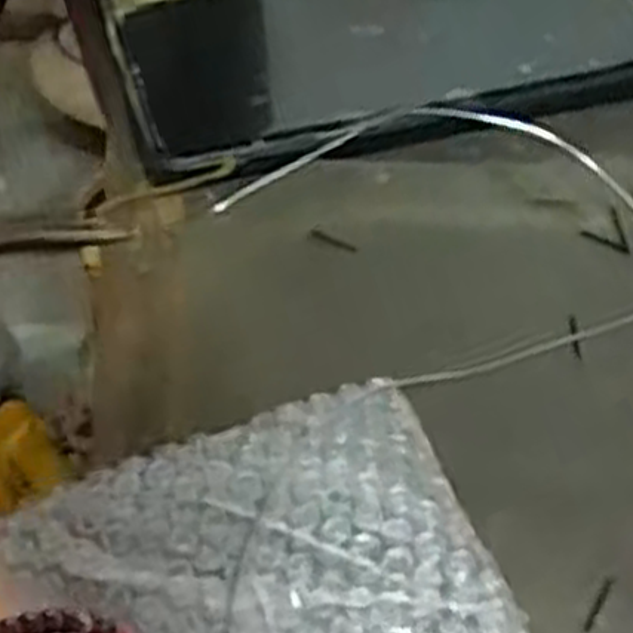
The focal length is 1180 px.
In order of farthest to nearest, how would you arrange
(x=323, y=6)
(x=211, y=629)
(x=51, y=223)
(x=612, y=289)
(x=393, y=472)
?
(x=51, y=223)
(x=323, y=6)
(x=612, y=289)
(x=393, y=472)
(x=211, y=629)

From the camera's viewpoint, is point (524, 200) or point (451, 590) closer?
point (451, 590)

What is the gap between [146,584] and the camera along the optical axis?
0.23 metres

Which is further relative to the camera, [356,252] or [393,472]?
[356,252]

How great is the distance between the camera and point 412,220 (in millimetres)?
331

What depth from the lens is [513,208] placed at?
0.33 metres

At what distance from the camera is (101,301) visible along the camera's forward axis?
324 mm

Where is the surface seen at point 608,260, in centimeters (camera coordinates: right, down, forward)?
(8.1, -1.6, 32.2)

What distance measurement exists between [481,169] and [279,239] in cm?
6.5

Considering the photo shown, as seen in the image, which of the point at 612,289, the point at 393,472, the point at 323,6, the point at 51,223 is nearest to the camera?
the point at 393,472

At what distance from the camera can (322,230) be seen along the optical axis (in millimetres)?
325

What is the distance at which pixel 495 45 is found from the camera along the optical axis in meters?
0.45

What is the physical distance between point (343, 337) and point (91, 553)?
94 mm

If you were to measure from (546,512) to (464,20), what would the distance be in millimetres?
224

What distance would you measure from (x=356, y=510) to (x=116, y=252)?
110 millimetres

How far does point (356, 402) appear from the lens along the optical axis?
0.27 m

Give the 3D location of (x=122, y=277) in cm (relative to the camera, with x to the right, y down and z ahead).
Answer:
(-5.2, -1.0, 32.2)

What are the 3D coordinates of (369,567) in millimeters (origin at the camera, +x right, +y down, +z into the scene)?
(11, 51, 238)

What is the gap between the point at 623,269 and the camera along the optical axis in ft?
1.05

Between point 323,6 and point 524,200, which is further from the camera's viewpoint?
point 323,6

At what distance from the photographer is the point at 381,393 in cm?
27.8

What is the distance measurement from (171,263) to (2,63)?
945 mm

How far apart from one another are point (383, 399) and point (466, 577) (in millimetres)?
55
